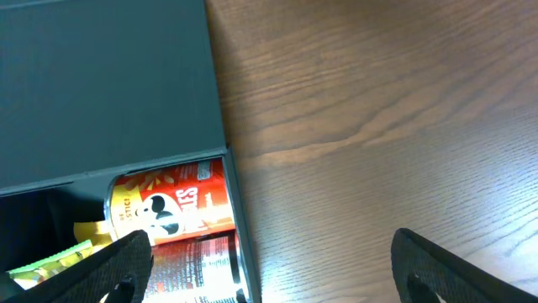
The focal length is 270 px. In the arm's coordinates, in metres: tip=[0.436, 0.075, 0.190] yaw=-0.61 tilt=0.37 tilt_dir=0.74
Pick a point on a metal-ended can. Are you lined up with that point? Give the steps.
Metal-ended can: pixel (169, 201)
Going straight down, the gripper lands at: (251, 169)
Offset right in the picture ≈ -0.068 m
Offset up in the picture ≈ -0.016 m
Picture right, in the arm's axes = (cos(yaw), sin(yaw)) = (cos(-0.61), sin(-0.61)) = (0.820, -0.573)
Picture up, in the arm's axes = (-sin(yaw), cos(yaw)) = (0.573, 0.820)
Move = offset right × picture right + offset up × picture up = -0.068 × (0.820, -0.573) + (-0.016) × (0.573, 0.820) = (-0.065, 0.026) m
Target = tip + move = (0.436, 0.075) + (-0.065, 0.026) = (0.371, 0.101) m
Distance to move = √((-0.065)² + 0.026²) = 0.070 m
Lined up (within 0.02 m)? 0.070 ≥ 0.02, so no
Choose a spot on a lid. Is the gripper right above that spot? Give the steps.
Lid: pixel (111, 105)
Going straight down, the gripper lands at: (251, 169)
Offset right in the picture ≈ -0.116 m
Offset up in the picture ≈ 0.061 m
Picture right, in the arm's axes = (cos(yaw), sin(yaw)) = (cos(-0.61), sin(-0.61)) = (0.820, -0.573)
Picture up, in the arm's axes = (-sin(yaw), cos(yaw)) = (0.573, 0.820)
Move = offset right × picture right + offset up × picture up = -0.116 × (0.820, -0.573) + 0.061 × (0.573, 0.820) = (-0.060, 0.116) m
Target = tip + move = (0.436, 0.075) + (-0.060, 0.116) = (0.376, 0.191) m
Distance to move = √((-0.060)² + 0.116²) = 0.131 m
Lined up (within 0.02 m)? 0.131 ≥ 0.02, so no
